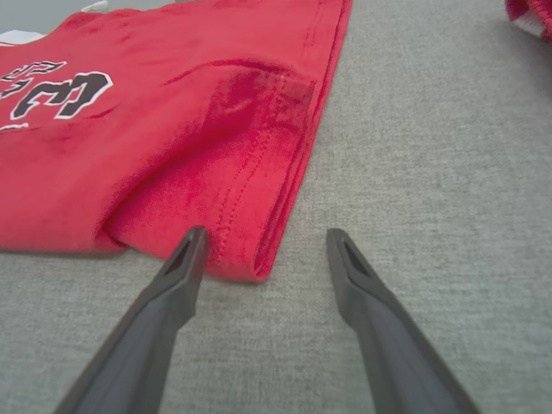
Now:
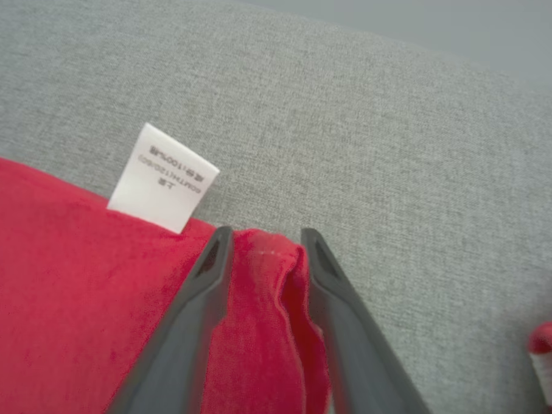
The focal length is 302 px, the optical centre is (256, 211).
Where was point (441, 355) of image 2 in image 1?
[456, 39]
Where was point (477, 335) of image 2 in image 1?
[477, 29]
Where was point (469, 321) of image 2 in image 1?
[468, 26]
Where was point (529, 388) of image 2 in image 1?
[527, 37]
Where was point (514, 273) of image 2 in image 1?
[491, 6]
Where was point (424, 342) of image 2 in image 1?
[442, 37]
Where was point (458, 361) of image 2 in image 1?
[469, 38]
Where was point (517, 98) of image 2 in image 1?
out of view
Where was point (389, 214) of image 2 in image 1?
[395, 8]
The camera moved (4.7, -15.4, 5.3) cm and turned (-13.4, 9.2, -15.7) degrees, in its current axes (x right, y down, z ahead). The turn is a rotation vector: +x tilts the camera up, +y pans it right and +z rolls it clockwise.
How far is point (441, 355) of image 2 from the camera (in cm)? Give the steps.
In image 1: (456, 39)
Lens distortion: too large to triangulate
Depth ≈ 10.6 cm
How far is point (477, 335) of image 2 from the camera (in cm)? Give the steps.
In image 1: (477, 29)
Lens distortion: too large to triangulate
Depth ≈ 11.0 cm
